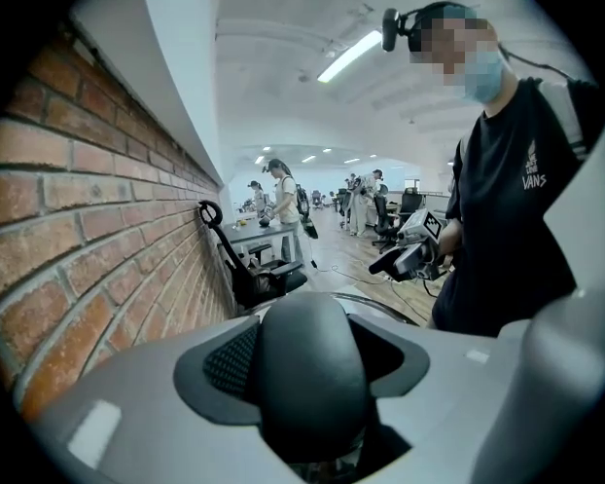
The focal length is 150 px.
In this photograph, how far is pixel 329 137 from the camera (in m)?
2.728

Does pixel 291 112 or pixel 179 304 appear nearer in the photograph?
pixel 179 304

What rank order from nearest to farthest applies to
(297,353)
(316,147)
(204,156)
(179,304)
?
1. (297,353)
2. (179,304)
3. (204,156)
4. (316,147)

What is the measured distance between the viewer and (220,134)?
6.563 ft

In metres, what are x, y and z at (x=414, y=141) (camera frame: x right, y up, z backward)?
(3.463, 3.131, -3.370)

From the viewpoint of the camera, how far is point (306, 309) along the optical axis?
10.0 centimetres

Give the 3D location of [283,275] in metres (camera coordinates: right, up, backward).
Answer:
(-0.133, -0.231, -1.000)

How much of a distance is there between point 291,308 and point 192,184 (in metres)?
1.035

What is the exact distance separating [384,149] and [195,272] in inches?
181.56

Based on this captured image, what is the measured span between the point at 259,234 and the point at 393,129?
4.440 m

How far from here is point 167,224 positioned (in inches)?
15.84

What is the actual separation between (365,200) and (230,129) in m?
3.062

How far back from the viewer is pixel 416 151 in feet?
11.555

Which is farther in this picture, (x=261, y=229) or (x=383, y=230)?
(x=383, y=230)

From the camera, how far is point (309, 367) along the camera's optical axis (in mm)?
66

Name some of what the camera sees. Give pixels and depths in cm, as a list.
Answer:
- black handle [312,376]: 6.1 cm

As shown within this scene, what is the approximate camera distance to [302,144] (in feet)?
8.547

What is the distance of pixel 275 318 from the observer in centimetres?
9.8
